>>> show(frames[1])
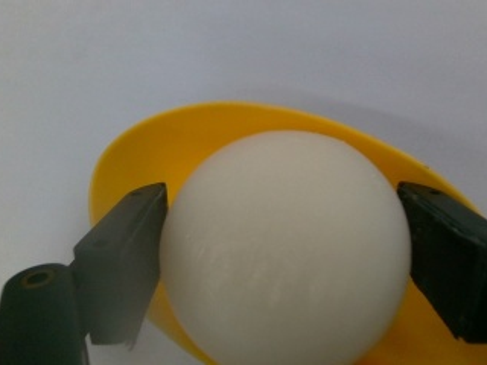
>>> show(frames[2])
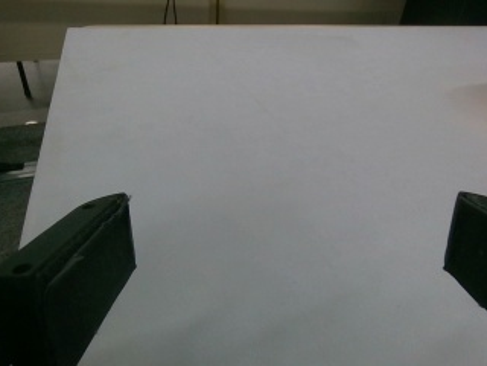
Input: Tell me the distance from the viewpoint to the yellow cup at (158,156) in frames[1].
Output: Roughly 119 mm
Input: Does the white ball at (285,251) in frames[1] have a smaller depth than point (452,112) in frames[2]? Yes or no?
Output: Yes
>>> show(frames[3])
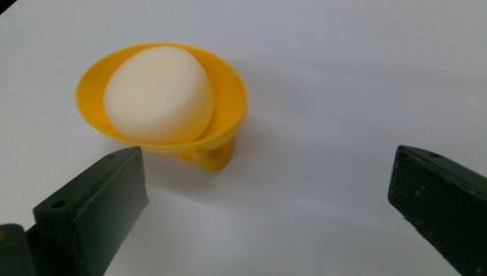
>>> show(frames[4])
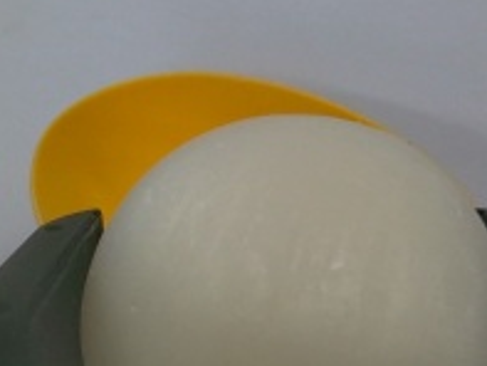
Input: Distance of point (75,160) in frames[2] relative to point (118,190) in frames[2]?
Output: Roughly 38 mm
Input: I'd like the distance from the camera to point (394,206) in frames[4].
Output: Roughly 77 mm
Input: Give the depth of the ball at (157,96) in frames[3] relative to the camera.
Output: Roughly 145 mm
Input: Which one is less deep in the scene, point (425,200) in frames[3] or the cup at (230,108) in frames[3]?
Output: Point (425,200) in frames[3]
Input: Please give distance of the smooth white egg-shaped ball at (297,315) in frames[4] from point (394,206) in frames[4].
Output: Roughly 22 mm
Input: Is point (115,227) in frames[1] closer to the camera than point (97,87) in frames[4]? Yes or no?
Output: Yes
